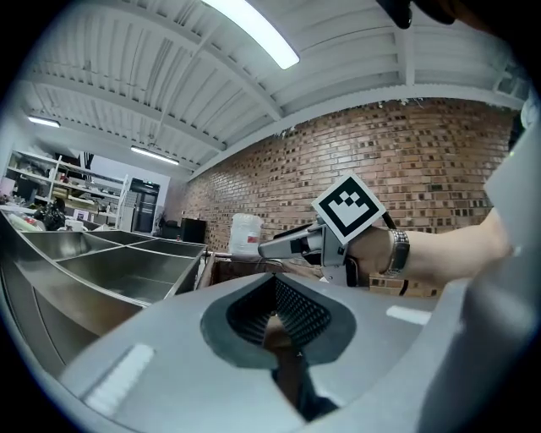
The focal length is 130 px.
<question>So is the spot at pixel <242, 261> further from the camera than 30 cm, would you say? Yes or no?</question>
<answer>yes</answer>
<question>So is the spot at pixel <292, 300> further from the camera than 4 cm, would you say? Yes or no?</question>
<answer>yes</answer>
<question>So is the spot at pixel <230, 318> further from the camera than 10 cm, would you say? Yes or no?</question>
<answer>no</answer>
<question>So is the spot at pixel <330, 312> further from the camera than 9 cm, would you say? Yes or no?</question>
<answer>no</answer>
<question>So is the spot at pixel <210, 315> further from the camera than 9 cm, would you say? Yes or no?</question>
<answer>no</answer>
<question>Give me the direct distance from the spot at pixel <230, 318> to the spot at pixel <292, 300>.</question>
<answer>around 4.6 cm</answer>
